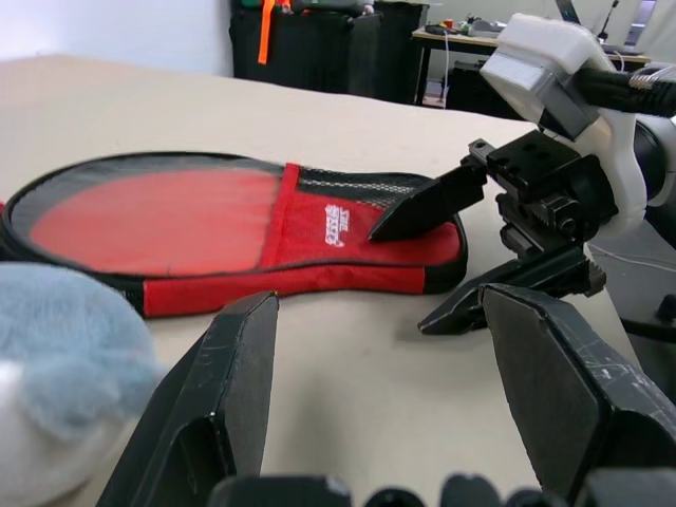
Distance between the spot at [462, 352] and the spot at [605, 383] please
A: 131 millimeters
B: 54 millimeters
C: 35 millimeters
D: 85 millimeters
A
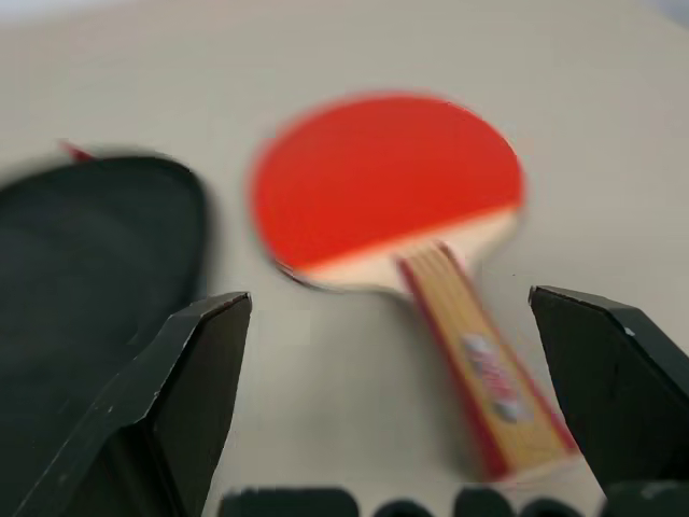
Distance between the spot at [654, 443] and the spot at [441, 256] please
A: 127 millimeters
B: 235 millimeters
C: 436 millimeters
D: 68 millimeters
A
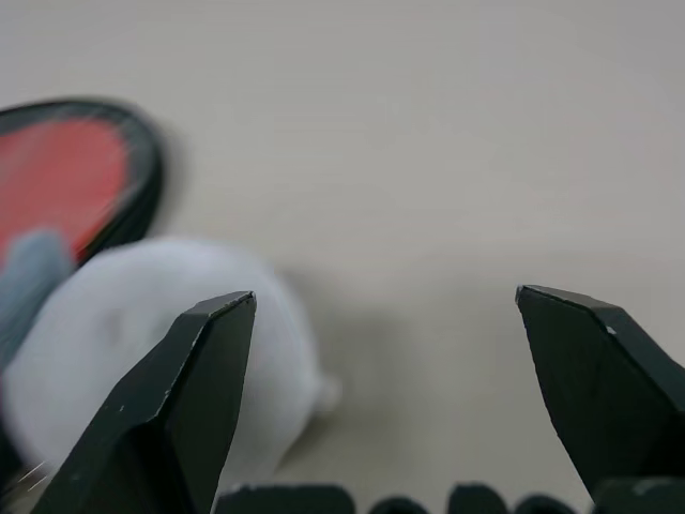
Distance between the spot at [627, 382] and the spot at [222, 300] please
A: 156 millimeters
B: 318 millimeters
C: 76 millimeters
C
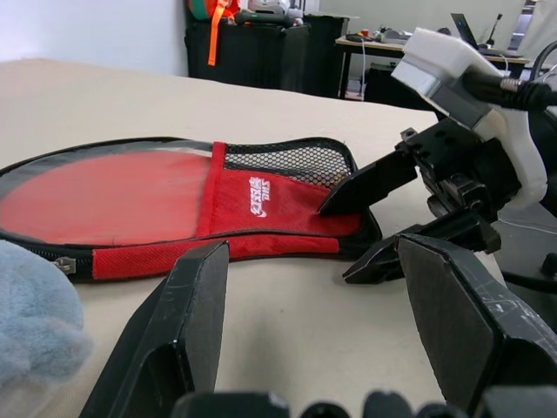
Distance between the spot at [111, 204] and the spot at [415, 250] please
A: 412 millimeters
B: 201 millimeters
C: 288 millimeters
B
